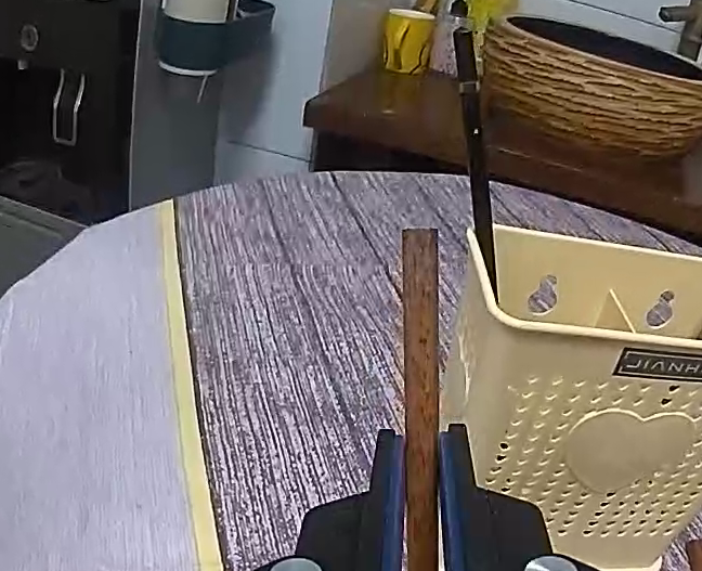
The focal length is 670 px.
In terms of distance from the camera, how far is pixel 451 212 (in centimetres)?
63.3

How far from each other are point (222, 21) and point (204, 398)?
0.539 meters

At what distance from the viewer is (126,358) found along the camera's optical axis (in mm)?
389

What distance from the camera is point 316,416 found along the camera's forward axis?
0.377 m

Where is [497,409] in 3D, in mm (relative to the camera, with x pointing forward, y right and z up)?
(229, 52, -44)

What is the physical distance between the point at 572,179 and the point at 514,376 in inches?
25.97

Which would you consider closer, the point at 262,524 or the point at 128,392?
the point at 262,524

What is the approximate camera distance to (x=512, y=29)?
85.0 centimetres

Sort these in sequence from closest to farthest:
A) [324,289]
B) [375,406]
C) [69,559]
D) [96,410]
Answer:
[69,559]
[96,410]
[375,406]
[324,289]

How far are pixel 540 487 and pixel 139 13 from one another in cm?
69.9

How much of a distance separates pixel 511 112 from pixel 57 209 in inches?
25.93

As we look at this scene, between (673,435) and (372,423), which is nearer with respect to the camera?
(673,435)

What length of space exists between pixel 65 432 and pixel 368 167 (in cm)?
68.9

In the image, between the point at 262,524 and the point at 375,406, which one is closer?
the point at 262,524

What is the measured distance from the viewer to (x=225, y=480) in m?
0.326

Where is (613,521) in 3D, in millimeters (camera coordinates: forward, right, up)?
(272, 117, -109)

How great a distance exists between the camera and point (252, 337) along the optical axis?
1.404ft

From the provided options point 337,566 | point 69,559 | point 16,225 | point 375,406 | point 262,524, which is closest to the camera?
point 337,566

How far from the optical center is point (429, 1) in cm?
113.9

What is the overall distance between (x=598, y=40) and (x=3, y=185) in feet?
3.273

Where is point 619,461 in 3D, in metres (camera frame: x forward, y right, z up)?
(0.244, 0.106, -0.071)

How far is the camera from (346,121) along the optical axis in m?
0.897

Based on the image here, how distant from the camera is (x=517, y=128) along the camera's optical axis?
92.2 centimetres
